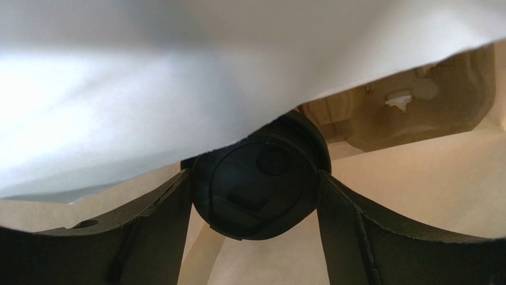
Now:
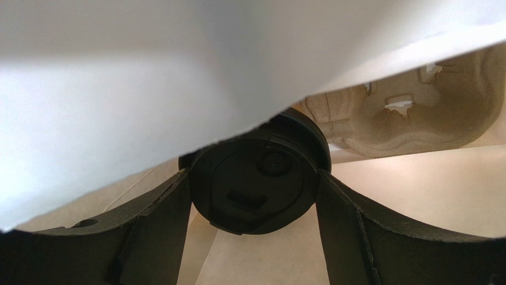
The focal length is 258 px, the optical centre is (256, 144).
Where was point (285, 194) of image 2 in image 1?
moved
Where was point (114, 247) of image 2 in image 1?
on the gripper
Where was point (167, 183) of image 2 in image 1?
on the gripper
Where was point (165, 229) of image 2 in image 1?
on the gripper
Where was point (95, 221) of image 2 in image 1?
on the gripper
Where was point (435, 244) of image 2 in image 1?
on the gripper
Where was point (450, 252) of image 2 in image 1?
on the gripper
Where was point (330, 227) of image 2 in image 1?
on the gripper
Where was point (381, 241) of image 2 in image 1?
on the gripper
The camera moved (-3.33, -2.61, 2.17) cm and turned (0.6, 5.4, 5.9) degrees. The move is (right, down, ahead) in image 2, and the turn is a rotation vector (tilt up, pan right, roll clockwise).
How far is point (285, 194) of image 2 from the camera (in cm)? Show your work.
Match in image 1: it moved, so can't triangulate
Depth ≈ 14.2 cm
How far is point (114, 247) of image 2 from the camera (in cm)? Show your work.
Match in image 1: it moves with the camera, so can't triangulate
Depth ≈ 6.5 cm
